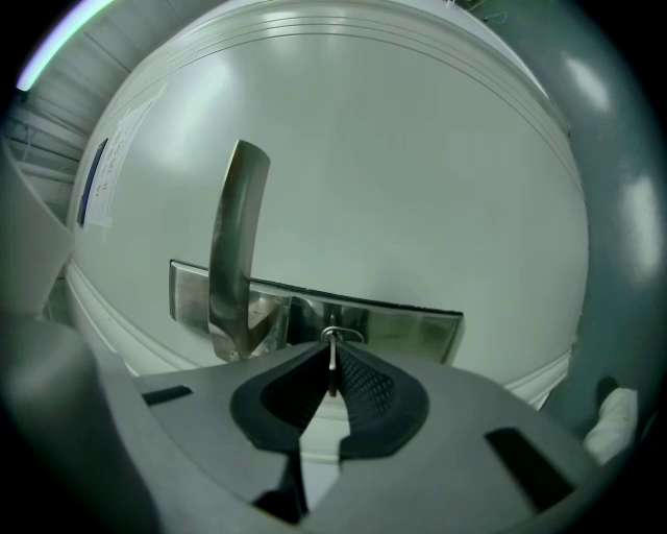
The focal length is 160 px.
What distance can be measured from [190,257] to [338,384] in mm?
185

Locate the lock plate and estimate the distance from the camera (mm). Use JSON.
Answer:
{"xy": [406, 326], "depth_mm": 134}

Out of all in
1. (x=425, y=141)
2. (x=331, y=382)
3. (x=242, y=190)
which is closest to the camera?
(x=242, y=190)

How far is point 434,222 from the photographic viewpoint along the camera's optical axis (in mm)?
133

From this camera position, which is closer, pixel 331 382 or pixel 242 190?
pixel 242 190

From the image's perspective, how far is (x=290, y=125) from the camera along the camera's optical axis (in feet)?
0.415

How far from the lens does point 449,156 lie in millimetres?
129

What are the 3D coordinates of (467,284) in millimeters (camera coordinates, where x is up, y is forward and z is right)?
(-20, 138, 142)

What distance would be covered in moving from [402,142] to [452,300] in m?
0.170

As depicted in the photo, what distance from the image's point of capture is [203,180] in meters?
0.128

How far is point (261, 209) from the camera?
132 mm

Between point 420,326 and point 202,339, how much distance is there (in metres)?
0.234

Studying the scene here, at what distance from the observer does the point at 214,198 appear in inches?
5.11

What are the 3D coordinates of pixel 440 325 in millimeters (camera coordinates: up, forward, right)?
(-62, 136, 107)

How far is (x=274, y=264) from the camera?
5.25 inches

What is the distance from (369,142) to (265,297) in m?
0.173

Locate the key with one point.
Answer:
(331,354)

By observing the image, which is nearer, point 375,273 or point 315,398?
point 315,398

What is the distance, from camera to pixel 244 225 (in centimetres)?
7.5
